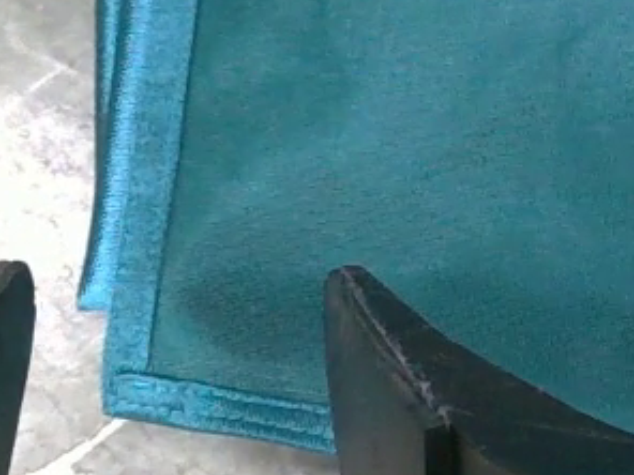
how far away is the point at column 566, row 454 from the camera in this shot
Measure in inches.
2.9 inches

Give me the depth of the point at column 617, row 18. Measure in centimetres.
17.1 centimetres

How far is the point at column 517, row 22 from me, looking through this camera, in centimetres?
17.4 centimetres

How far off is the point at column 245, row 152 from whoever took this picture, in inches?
7.0 inches

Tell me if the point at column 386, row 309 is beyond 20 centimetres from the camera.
no

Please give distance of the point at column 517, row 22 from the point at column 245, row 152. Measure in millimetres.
56 millimetres

